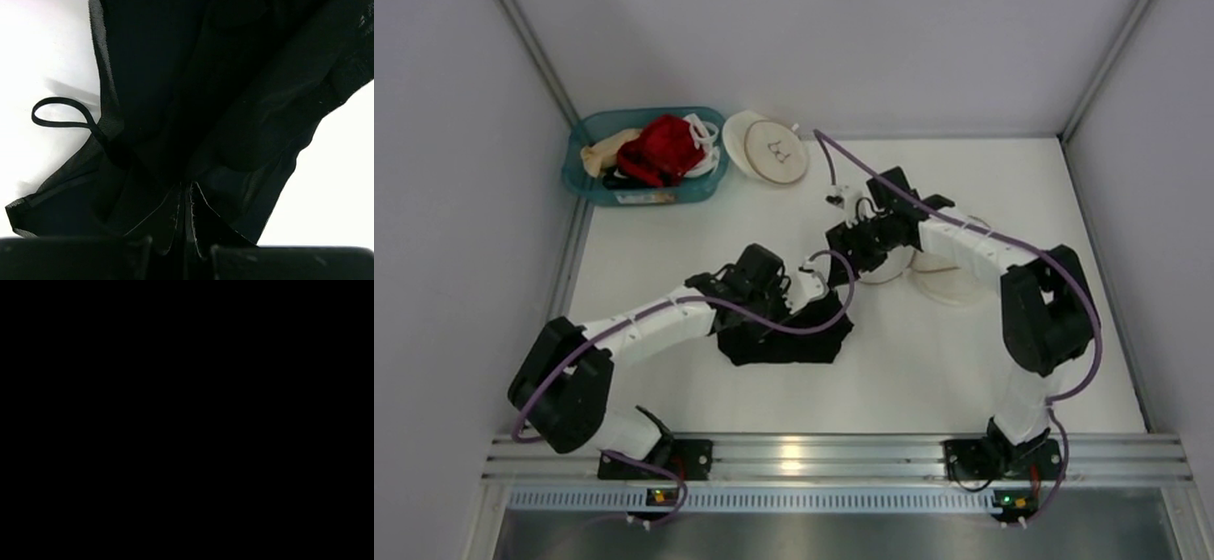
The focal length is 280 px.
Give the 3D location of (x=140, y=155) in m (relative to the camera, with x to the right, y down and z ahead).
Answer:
(-0.028, 0.009, 0.168)

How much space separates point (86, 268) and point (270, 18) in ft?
0.485

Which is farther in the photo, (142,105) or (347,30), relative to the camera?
(142,105)

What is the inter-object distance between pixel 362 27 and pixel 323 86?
3.1 centimetres

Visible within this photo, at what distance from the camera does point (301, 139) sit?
0.174 meters

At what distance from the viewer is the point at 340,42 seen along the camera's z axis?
5.48 inches

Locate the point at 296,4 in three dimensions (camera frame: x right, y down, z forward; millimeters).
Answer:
(54, -67, 142)

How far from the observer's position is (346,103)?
0.170 meters

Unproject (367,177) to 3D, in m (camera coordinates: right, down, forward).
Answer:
(0.116, 0.024, 0.181)

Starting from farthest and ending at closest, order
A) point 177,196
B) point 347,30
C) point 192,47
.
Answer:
1. point 192,47
2. point 347,30
3. point 177,196

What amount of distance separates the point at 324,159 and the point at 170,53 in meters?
0.117

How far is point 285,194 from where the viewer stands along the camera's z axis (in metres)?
0.189

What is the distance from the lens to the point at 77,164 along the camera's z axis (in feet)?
0.624

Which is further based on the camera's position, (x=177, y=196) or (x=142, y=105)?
(x=142, y=105)

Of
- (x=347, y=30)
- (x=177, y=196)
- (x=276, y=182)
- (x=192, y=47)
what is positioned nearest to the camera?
(x=177, y=196)

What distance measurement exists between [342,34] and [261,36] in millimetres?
38

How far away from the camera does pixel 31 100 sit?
0.188 metres

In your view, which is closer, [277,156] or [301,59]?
[301,59]

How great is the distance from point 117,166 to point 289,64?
115 millimetres

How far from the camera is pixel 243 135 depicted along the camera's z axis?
0.151 m

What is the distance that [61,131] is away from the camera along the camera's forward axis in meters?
0.192

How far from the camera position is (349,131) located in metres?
0.174

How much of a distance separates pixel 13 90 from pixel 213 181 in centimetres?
14.4
